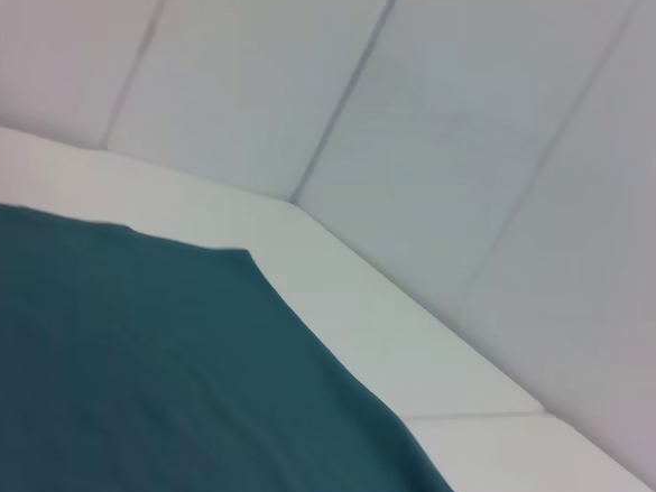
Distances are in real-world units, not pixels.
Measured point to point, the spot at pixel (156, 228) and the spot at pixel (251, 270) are 11.9 cm apart.
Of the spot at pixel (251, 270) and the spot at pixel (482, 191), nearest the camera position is the spot at pixel (251, 270).
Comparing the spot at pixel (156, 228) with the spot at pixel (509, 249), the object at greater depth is the spot at pixel (509, 249).
